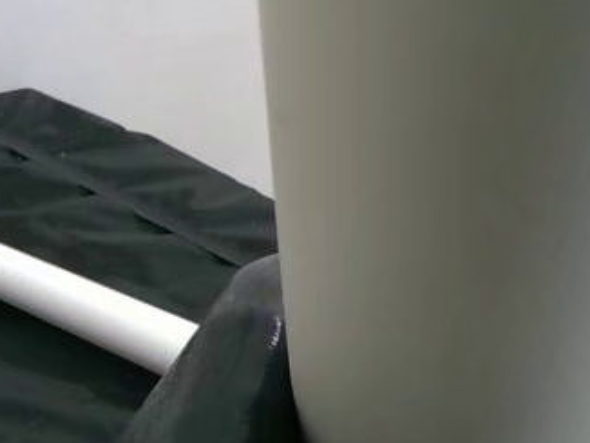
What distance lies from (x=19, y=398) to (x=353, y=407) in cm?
39.5

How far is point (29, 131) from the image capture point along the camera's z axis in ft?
2.320

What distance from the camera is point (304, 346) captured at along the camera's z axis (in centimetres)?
6.1

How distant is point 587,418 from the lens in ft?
0.181

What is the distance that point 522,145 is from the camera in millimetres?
51

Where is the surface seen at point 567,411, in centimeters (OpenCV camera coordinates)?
(2.1, 1.5, 5.4)

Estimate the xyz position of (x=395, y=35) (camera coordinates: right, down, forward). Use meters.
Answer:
(0.007, -0.013, 0.050)

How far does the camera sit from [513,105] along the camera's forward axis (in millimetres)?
50

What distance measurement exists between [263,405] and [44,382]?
1.308 feet

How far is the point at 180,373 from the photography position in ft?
0.221

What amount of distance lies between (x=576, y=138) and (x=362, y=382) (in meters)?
0.025

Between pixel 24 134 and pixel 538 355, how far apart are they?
706 millimetres

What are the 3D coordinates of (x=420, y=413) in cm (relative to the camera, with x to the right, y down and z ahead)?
(1.0, 1.5, 5.6)

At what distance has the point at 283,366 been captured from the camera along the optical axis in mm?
67

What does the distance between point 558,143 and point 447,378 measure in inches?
0.75

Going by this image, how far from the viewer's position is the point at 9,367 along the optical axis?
0.435 meters

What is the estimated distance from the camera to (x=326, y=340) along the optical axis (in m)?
0.058

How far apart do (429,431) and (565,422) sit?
0.011 metres
